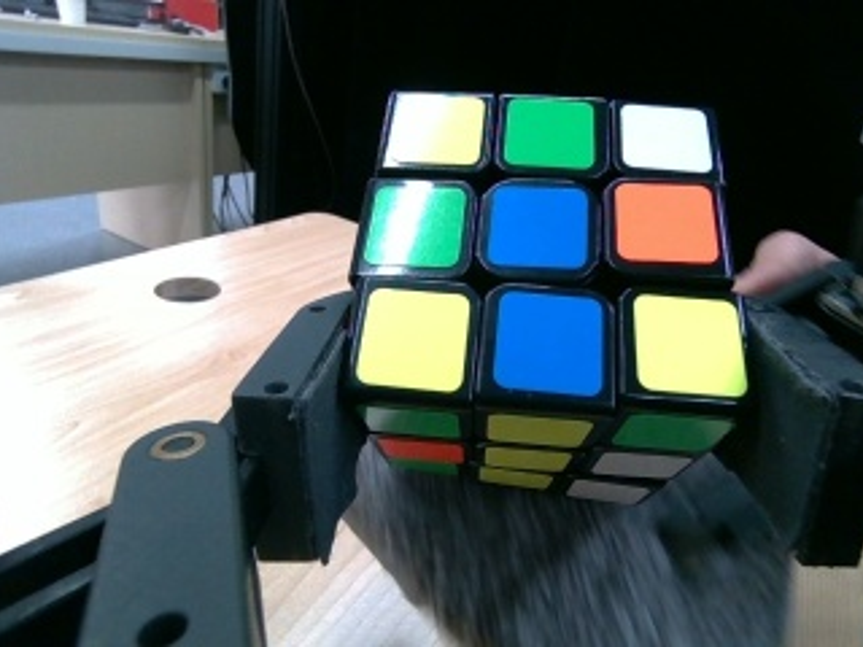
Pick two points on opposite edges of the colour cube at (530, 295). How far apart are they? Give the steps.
Actual span ≈ 5.9 cm
Edges: (353, 286), (741, 307)
Span in pixels = √((741 - 353)² + (307 - 286)²) = 389 px
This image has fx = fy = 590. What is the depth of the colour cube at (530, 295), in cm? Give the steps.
Depth = focal length × actual span / span in pixels = 590 × 5.9 / 389 = 8.9 cm
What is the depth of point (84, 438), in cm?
30.4
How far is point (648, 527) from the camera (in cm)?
14.2
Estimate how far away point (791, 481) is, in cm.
7.3
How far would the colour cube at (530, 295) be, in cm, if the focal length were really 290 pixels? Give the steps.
Depth = focal length × actual span / span in pixels = 290 × 5.9 / 389 = 4.4 cm
